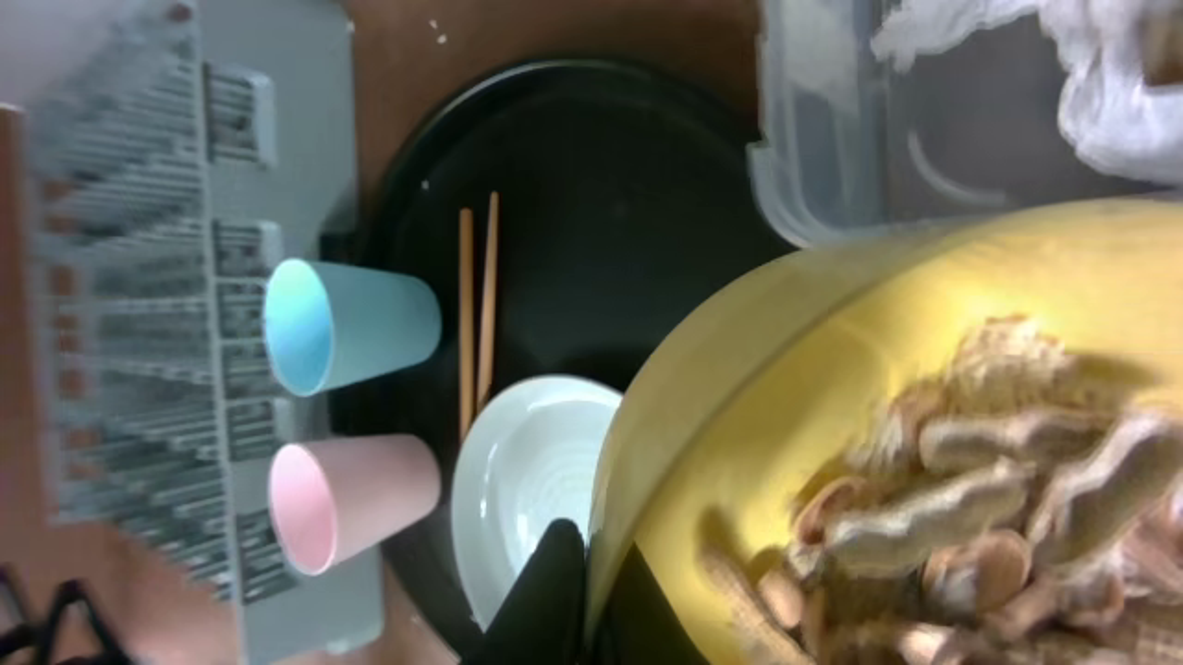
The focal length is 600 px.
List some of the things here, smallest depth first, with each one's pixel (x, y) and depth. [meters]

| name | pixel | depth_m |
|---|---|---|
| clear plastic container | [816, 39] | 0.166 |
| white crumpled tissue | [1119, 124] | 0.172 |
| black round tray | [627, 204] | 0.297 |
| pink cup | [331, 501] | 0.329 |
| white bowl | [527, 462] | 0.349 |
| wooden chopstick | [487, 329] | 0.359 |
| wooden chopstick | [466, 289] | 0.367 |
| gray dish rack | [209, 145] | 0.369 |
| blue cup | [427, 331] | 0.376 |

